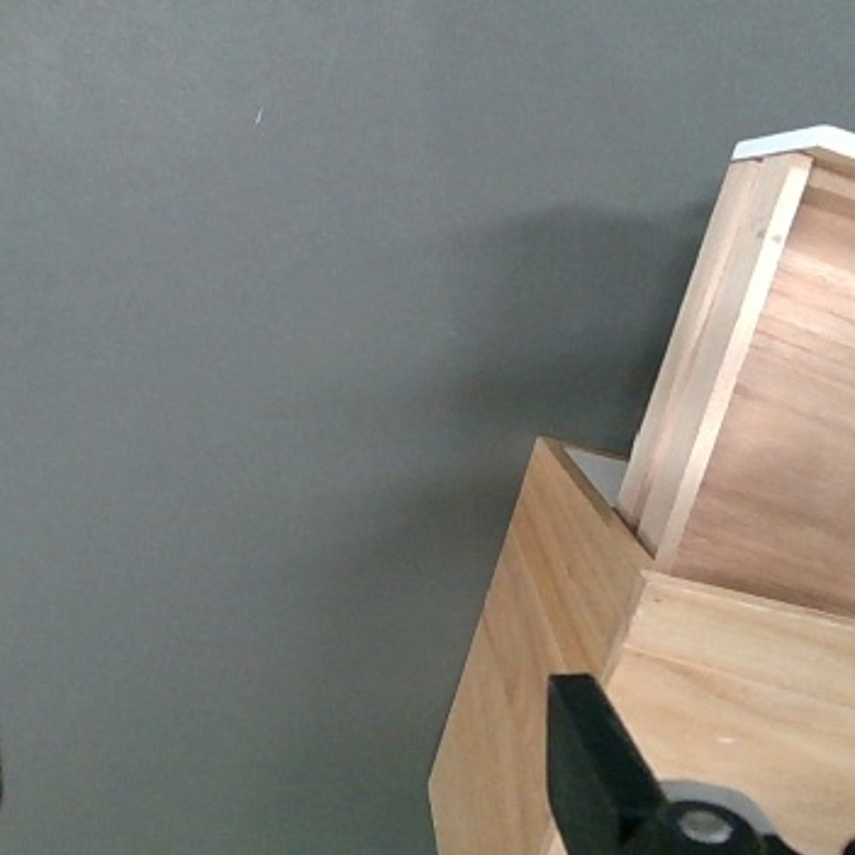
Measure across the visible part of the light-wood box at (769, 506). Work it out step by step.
Physical size: about 29.2 cm
Edges: (769, 140), (769, 812)
Size in the image = 812 - 140 = 672 px
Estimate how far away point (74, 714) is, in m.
0.63
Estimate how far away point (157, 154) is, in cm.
54.5
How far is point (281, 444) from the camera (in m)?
0.59
